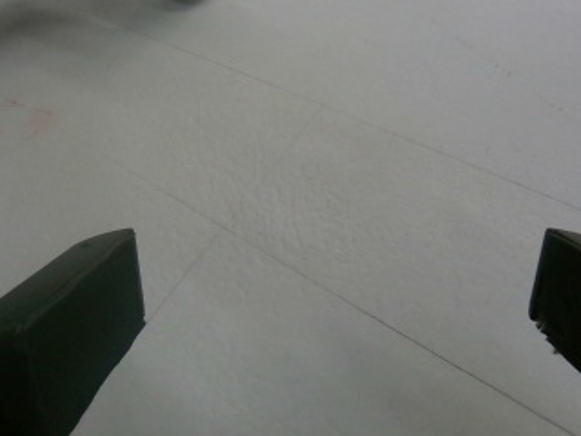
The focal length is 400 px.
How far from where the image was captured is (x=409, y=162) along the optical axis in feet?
0.67

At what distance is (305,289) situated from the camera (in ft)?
0.59

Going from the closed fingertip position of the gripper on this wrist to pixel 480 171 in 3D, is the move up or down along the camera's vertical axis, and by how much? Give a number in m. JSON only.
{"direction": "up", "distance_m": 0.030}

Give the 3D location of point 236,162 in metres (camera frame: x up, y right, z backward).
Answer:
(0.030, -0.029, -0.218)

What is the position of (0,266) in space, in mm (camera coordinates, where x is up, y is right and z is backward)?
(-25, -150, -206)

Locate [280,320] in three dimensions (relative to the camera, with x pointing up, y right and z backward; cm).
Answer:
(-4.5, -0.4, -17.4)

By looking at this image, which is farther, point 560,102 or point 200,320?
point 560,102

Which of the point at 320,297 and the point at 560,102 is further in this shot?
the point at 560,102

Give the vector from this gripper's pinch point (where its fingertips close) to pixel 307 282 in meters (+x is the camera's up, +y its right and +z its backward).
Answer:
(-0.023, -0.003, -0.068)

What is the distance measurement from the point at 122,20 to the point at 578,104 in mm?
307

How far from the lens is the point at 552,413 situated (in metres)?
0.14

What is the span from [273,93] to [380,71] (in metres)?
0.07

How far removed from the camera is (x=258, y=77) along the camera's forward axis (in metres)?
0.25

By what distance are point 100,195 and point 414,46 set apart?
20.8 cm

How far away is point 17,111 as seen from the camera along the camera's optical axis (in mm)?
261

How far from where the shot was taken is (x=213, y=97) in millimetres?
245

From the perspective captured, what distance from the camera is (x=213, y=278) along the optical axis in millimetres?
187

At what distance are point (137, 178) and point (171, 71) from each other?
0.09 metres

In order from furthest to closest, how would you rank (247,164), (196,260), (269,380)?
(247,164) → (196,260) → (269,380)

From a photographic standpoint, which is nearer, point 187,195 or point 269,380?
point 269,380

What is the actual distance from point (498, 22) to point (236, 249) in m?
0.22

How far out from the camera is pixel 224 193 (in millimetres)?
209

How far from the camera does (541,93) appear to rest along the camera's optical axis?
0.708 ft

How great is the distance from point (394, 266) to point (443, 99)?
0.11m

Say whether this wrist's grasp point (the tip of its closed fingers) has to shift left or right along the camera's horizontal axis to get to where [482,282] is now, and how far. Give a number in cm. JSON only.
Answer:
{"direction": "right", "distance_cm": 7.3}

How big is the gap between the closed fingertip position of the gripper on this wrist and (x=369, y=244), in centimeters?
7.8

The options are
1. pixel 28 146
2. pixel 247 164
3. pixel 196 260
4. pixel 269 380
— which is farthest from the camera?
pixel 28 146
